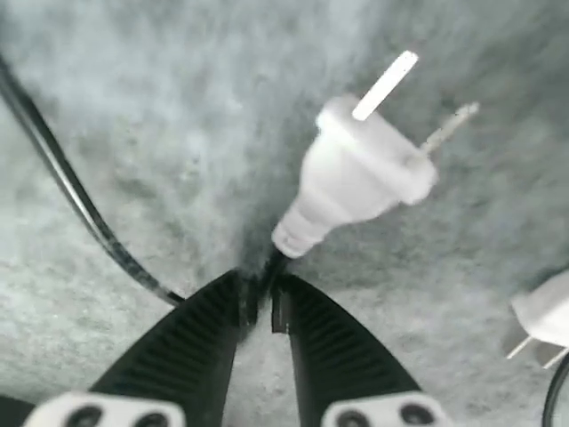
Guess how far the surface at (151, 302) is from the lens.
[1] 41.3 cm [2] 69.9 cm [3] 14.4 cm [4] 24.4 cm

[3]

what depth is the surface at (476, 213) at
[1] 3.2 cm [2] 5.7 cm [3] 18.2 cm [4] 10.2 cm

[4]

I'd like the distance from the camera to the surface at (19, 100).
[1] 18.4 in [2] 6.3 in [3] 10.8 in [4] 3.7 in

[4]

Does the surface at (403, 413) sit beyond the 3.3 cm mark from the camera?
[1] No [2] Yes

[2]

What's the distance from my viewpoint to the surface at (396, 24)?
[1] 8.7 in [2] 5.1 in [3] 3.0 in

[3]

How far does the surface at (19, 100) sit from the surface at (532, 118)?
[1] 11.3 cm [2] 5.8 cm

[1]

